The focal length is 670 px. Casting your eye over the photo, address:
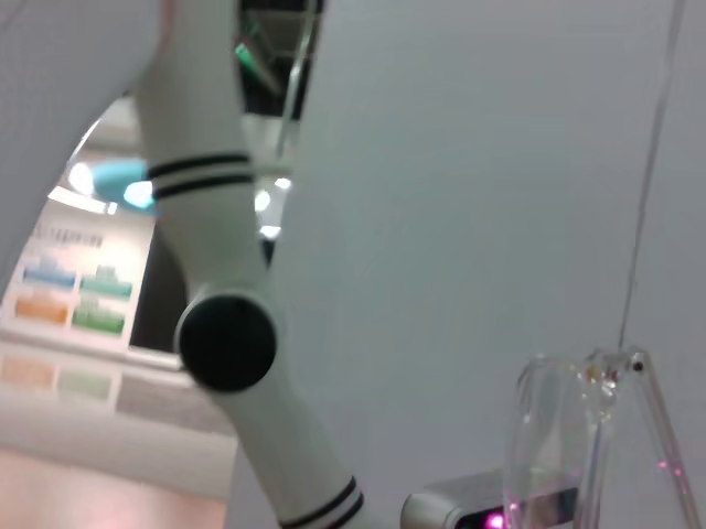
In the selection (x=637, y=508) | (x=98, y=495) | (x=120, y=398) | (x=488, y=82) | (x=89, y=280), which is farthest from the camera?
(x=89, y=280)

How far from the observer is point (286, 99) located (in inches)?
157.23

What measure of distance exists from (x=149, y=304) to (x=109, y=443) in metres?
1.77

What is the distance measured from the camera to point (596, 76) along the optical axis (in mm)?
707

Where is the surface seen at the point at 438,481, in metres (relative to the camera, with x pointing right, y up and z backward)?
(0.081, -0.221, -0.694)

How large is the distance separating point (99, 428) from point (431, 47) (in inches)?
169.96

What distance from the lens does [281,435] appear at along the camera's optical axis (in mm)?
408

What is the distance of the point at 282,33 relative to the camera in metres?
3.75

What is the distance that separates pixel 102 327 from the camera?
6599 millimetres

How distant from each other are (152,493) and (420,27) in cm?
335.4

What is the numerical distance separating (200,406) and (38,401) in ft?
4.26

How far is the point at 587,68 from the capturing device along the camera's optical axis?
710 mm

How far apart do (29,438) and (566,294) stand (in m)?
4.08

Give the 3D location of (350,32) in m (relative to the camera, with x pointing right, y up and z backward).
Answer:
(-0.012, 0.277, -0.787)

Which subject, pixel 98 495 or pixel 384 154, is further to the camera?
pixel 98 495

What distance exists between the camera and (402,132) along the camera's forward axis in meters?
0.76

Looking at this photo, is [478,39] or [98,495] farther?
[98,495]

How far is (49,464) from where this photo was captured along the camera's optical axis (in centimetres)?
365.2

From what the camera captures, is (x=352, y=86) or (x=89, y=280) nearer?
(x=352, y=86)

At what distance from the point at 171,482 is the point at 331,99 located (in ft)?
11.06

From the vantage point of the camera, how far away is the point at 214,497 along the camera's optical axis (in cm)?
362.6

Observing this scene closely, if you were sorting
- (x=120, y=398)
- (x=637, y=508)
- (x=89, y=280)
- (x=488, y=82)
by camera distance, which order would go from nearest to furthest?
(x=637, y=508) < (x=488, y=82) < (x=120, y=398) < (x=89, y=280)

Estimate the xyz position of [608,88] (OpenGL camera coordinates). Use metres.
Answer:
(0.258, 0.187, -0.702)
